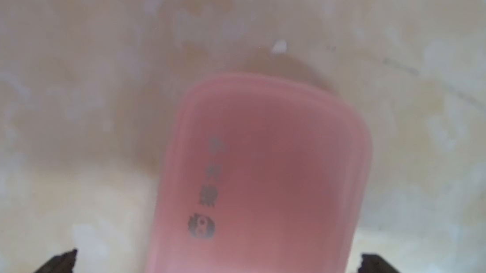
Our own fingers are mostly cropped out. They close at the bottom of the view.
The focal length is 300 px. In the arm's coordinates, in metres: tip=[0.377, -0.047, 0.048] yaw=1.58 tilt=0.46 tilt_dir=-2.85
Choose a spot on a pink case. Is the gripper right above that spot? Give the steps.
Pink case: at (252, 232)
Going straight down, the gripper lands at: (224, 222)
Offset right in the picture ≈ 0.012 m
Offset up in the picture ≈ -0.003 m
Picture right, in the arm's axes = (cos(yaw), sin(yaw)) = (cos(1.58), sin(1.58)) = (-0.009, 1.000)
Picture up, in the arm's axes = (-sin(yaw), cos(yaw)) = (-1.000, -0.009)
Move = offset right · picture right + offset up · picture up = 0.012 · (-0.009, 1.000) + (-0.003) · (-1.000, -0.009) = (0.003, 0.012) m
Target = tip + move = (0.377, -0.047) + (0.003, 0.012) = (0.380, -0.035) m
Distance to move = √(0.003² + 0.012²) = 0.012 m
Lined up (within 0.02 m)? 0.012 < 0.02, so yes
